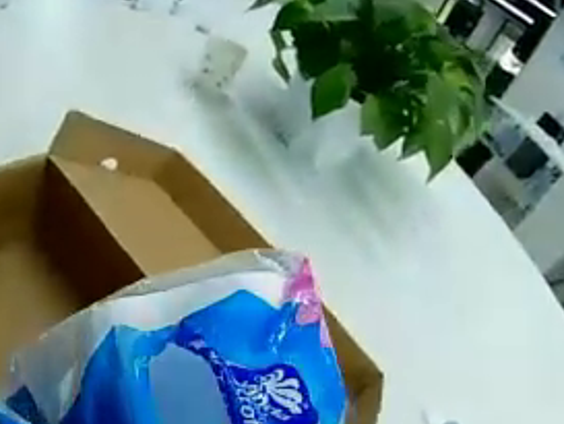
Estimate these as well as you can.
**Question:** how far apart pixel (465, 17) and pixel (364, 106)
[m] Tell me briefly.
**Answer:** The actual distance between pixel (465, 17) and pixel (364, 106) is close to 5.994 meters.

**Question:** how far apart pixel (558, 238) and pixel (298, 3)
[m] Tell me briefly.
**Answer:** The actual distance between pixel (558, 238) and pixel (298, 3) is close to 2.796 meters.

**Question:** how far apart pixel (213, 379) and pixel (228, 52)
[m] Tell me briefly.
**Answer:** The actual distance between pixel (213, 379) and pixel (228, 52) is close to 0.664 meters.

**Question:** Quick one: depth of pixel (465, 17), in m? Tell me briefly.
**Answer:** From where the picture was taken, pixel (465, 17) is about 5.288 meters away.

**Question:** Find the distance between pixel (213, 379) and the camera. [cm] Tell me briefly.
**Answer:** Relative to the camera, pixel (213, 379) sits at a depth of 7.6 centimeters.

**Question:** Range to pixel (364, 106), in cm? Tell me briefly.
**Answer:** The distance from the camera to pixel (364, 106) is 51.4 centimeters.

